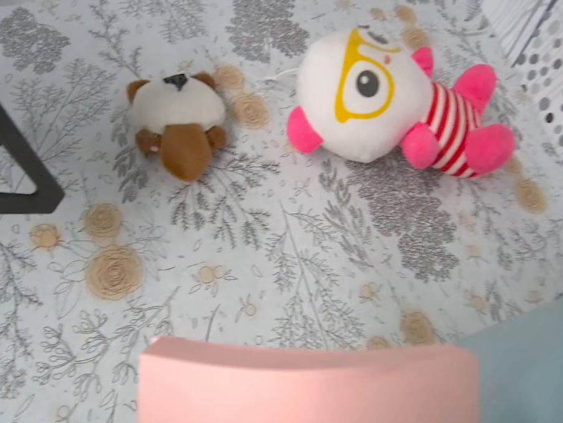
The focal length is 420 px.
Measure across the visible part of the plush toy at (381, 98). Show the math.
True size ≈ 17.9 cm
Edge pixels: (297, 85), (481, 114)
Apparent size = sqrt((481 - 297)^2 + (114 - 85)^2) = 186 px
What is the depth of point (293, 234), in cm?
36.1
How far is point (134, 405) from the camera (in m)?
0.280
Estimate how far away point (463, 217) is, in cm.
41.3
